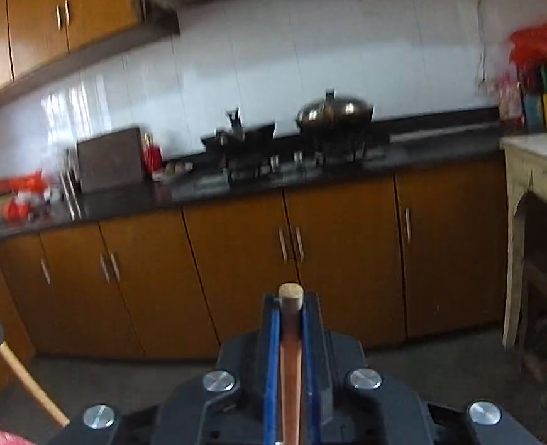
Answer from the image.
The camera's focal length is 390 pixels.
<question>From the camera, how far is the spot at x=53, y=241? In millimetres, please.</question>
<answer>Approximately 1428 millimetres.</answer>
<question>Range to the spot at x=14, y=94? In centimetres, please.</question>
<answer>Approximately 170.7 centimetres.</answer>
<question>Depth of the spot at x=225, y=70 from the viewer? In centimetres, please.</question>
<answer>Approximately 164.8 centimetres.</answer>
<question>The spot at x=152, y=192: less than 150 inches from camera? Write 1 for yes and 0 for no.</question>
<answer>1</answer>
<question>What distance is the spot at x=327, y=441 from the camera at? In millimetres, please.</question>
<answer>Approximately 66 millimetres.</answer>
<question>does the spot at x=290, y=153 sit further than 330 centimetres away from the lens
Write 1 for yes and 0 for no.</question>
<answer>0</answer>
